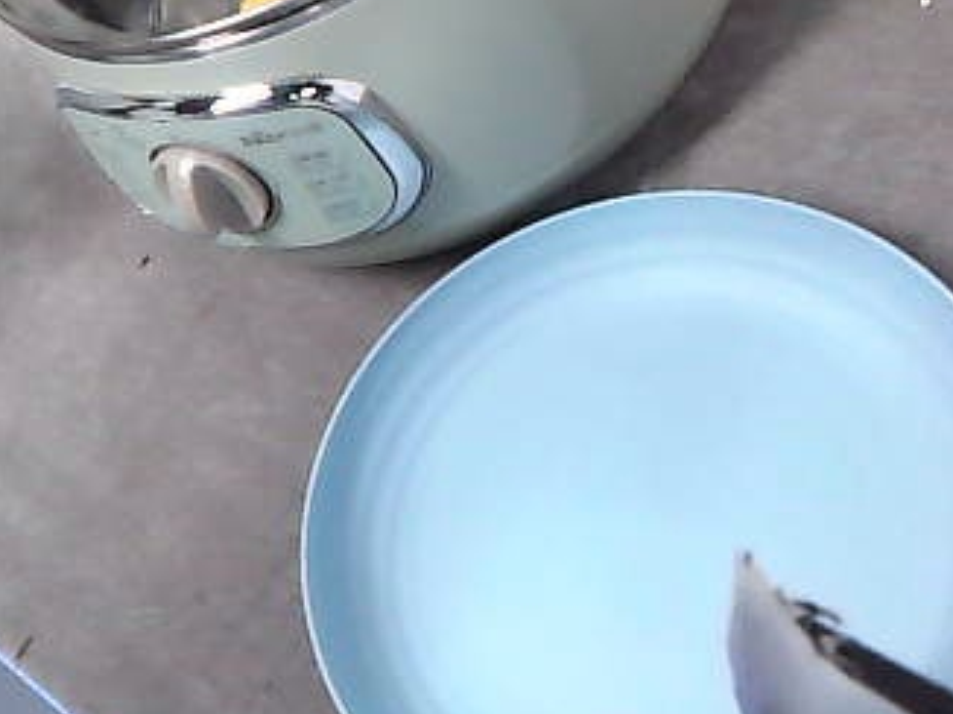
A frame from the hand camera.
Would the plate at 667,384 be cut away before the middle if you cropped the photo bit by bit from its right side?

yes

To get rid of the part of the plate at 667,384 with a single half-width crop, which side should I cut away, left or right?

right

